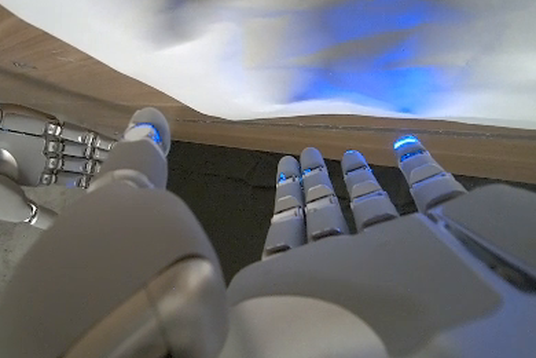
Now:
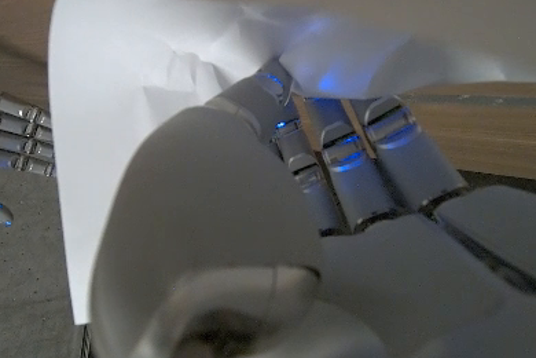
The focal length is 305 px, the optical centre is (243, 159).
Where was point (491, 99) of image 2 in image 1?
out of view
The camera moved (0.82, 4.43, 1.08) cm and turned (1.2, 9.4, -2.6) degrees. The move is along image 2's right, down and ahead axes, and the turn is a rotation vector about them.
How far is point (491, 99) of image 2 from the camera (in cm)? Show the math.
Same point in image 1: out of view, so can't triangulate
Depth by eye ≈ 23.0 cm
